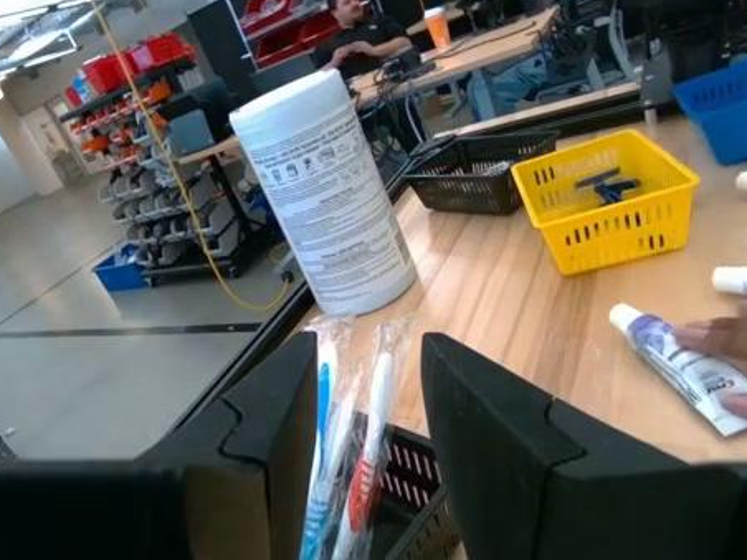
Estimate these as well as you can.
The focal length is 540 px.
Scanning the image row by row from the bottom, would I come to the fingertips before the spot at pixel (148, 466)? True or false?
false
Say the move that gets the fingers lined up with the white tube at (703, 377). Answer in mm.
196 mm right / 99 mm down
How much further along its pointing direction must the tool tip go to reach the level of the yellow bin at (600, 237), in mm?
290 mm
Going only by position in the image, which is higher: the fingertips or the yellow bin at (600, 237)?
the yellow bin at (600, 237)
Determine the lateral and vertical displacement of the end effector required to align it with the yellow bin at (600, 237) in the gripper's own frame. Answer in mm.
198 mm right / 60 mm down
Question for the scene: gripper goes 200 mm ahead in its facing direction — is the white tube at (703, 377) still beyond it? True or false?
false
